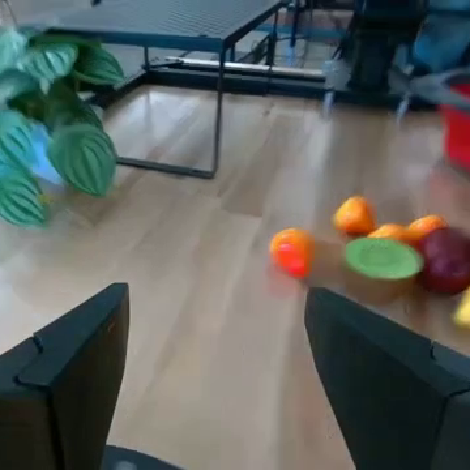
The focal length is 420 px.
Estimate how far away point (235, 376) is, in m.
0.247
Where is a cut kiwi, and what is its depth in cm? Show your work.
Pixel: (380, 259)
Opposite edges: (344, 255), (422, 262)
Size in the image = √((422 − 344)² + (262 − 255)²) = 78 px
True size ≈ 5.1 cm
Distance from the camera = focal length × true size ÷ size in the image = 420 × 5.1 ÷ 78 = 27.5 cm
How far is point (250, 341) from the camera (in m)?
0.268
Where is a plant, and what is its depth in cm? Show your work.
Pixel: (17, 110)
Opposite edges: (26, 225), (40, 32)
Size in the image = √((40 − 26)² + (225 − 32)²) = 194 px
True size ≈ 17.6 cm
Distance from the camera = focal length × true size ÷ size in the image = 420 × 17.6 ÷ 194 = 38.1 cm
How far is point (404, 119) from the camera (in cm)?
61.3
